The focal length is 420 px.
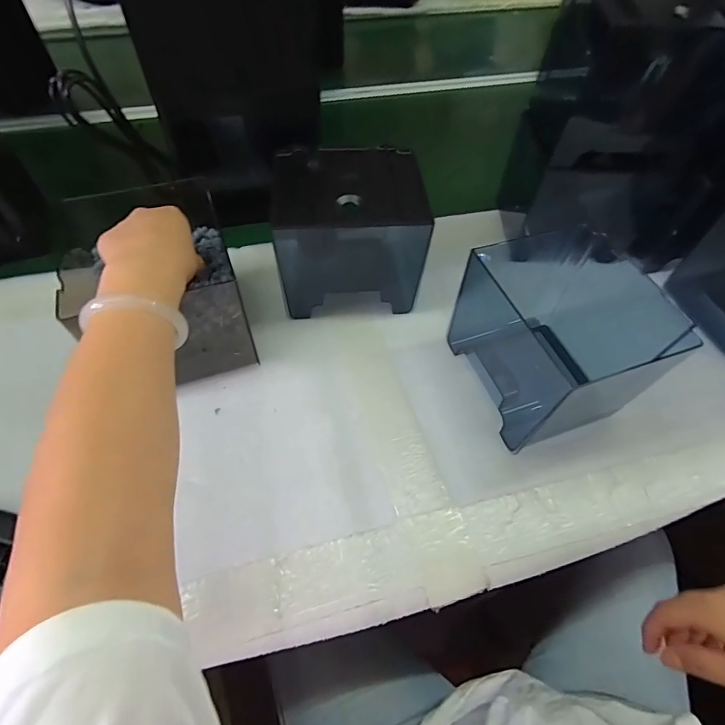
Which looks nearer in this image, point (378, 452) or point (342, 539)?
point (342, 539)

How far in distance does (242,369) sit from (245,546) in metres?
0.18

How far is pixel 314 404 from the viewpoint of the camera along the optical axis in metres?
0.45

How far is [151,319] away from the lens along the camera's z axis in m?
0.28

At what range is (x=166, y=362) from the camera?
0.29 m

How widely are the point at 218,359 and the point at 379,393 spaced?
0.18 meters

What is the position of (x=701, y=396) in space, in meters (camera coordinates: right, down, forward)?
(0.383, 0.038, 0.475)

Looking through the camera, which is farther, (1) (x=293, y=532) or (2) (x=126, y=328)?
(1) (x=293, y=532)

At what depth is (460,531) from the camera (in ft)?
1.26

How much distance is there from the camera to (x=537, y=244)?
0.58 metres

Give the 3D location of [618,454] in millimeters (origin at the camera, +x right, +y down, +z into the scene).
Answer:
(263, 95, 435)

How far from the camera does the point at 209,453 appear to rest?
413mm

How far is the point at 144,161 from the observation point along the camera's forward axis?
18.84 inches

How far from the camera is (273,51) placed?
0.67 meters

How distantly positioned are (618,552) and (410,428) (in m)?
0.47

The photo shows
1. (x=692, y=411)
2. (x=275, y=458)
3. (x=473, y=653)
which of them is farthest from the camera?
(x=473, y=653)

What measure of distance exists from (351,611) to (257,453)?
16.3 centimetres

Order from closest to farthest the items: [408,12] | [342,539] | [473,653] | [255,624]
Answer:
1. [255,624]
2. [342,539]
3. [473,653]
4. [408,12]

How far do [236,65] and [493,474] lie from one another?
27.09 inches

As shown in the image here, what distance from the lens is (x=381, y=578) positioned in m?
0.36

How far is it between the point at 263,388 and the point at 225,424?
55 mm

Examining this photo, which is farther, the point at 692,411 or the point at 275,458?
the point at 692,411

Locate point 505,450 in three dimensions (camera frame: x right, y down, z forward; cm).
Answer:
(14.4, 8.8, 42.6)
